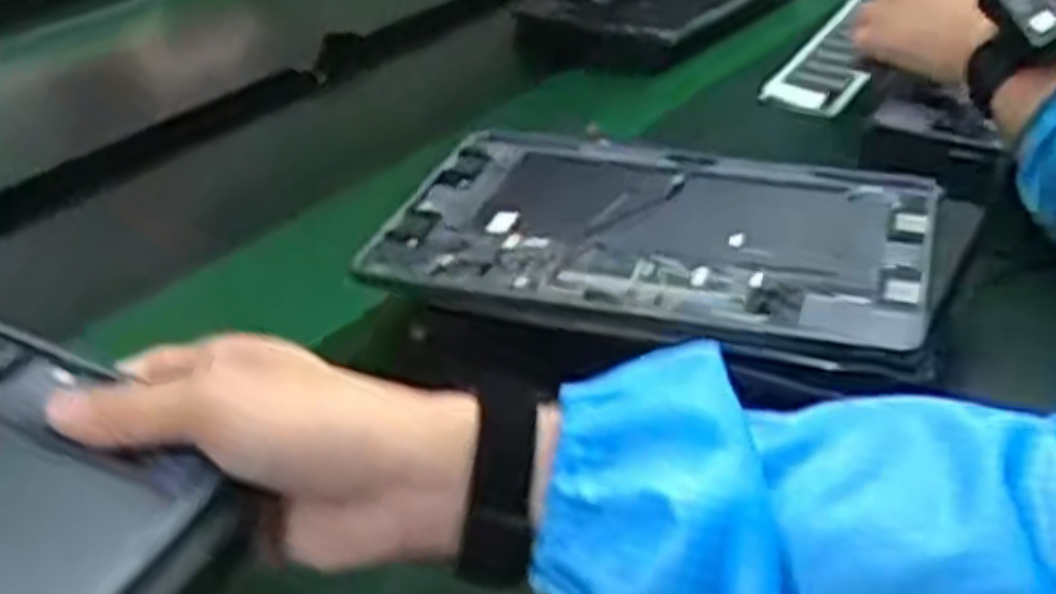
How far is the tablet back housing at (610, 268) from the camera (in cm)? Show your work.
Opposite edges: (356, 253), (932, 320)
Real size ~ 28.2 cm
Size in the image = sqrt((932 - 356)**2 + (320 - 253)**2) = 580 px
Focal length ~ 1240 px
Distance = focal length * real size / size in the image = 1240 * 28.2 / 580 = 60.3 cm
